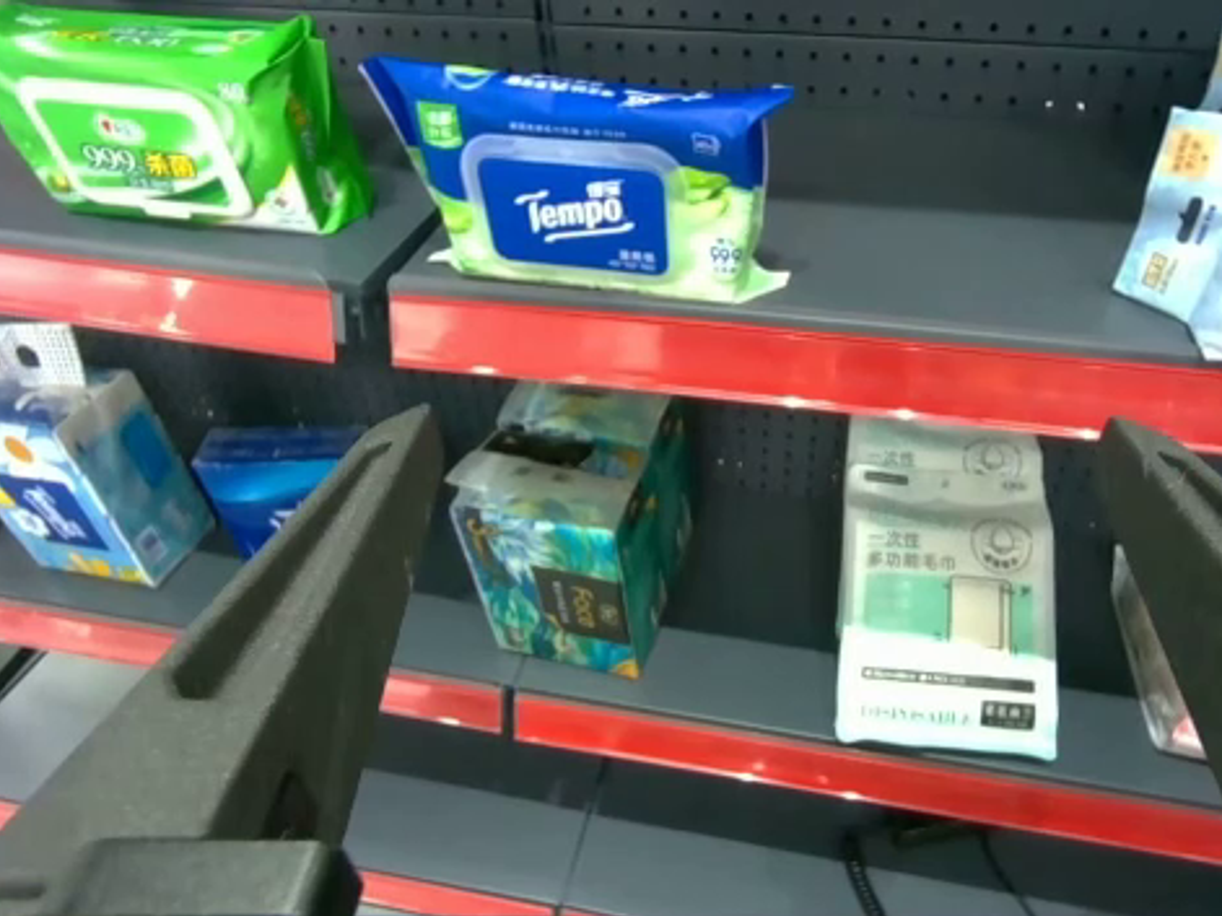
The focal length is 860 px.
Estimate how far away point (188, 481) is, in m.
0.80
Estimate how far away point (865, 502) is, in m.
0.73
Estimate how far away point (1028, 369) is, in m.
0.42
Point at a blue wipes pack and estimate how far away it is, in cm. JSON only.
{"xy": [592, 177], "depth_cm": 40.5}
